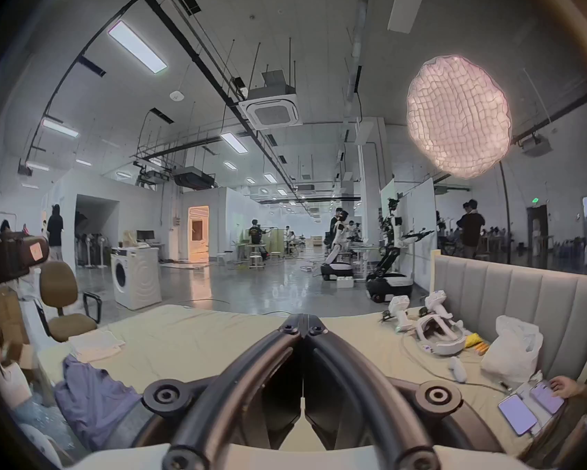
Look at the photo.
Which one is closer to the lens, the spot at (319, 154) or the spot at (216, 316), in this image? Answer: The spot at (216, 316).
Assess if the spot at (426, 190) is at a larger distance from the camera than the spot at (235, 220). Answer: No.
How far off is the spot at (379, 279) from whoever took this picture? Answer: 2.61 m.
